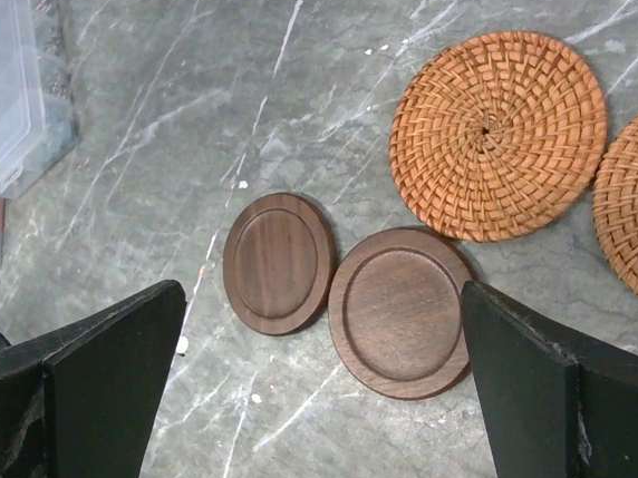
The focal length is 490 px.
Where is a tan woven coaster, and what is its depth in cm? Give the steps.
Pixel: (500, 120)
Edge pixels: (390, 161), (604, 112)
Apparent size = sqrt((604 - 390)^2 + (161 - 112)^2) = 220 px
Physical size ≈ 10.6 cm
Distance from the camera = focal length * physical size / apparent size = 490 * 10.6 / 220 = 23.6 cm
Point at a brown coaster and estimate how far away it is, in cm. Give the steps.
Pixel: (280, 252)
Edge pixels: (259, 331), (296, 195)
Apparent size = sqrt((296 - 259)^2 + (331 - 195)^2) = 141 px
Physical size ≈ 8.8 cm
Distance from the camera = focal length * physical size / apparent size = 490 * 8.8 / 141 = 30.6 cm
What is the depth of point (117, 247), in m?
0.409
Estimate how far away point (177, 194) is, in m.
0.373
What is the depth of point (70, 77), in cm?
48.3
